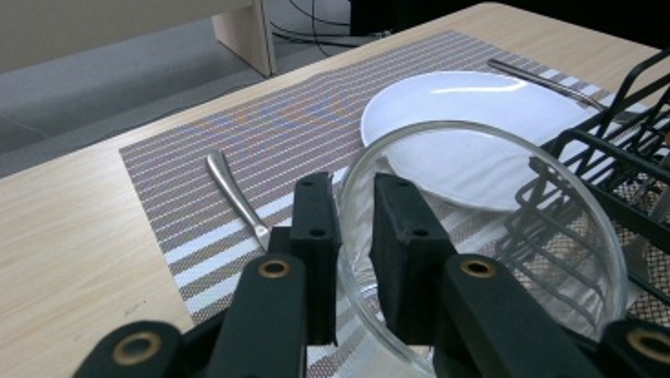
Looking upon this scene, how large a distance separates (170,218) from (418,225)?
0.859 ft

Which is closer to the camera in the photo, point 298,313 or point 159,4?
point 298,313

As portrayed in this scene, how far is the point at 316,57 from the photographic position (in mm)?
1896

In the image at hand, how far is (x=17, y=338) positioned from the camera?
0.765 feet

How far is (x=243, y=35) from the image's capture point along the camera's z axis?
5.963 ft

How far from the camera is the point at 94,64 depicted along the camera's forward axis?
196.7 cm

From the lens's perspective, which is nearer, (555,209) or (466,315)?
(466,315)

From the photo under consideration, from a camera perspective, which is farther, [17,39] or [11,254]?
[17,39]

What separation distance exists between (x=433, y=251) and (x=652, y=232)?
0.276 feet

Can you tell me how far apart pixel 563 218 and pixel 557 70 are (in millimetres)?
381

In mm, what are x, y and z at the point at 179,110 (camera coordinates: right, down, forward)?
(-650, -329, 1624)

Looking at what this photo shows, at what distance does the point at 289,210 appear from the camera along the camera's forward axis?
302 mm

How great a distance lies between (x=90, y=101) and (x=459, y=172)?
1953mm

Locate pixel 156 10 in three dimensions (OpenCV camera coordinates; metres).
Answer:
(-0.650, -0.650, 1.393)

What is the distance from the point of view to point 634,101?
172 millimetres

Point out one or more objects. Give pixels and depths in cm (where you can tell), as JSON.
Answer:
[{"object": "glass", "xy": [519, 236]}, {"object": "metal utensil", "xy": [236, 194], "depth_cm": 31.0}]

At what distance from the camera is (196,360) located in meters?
0.065

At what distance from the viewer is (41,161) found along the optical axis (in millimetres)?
1389
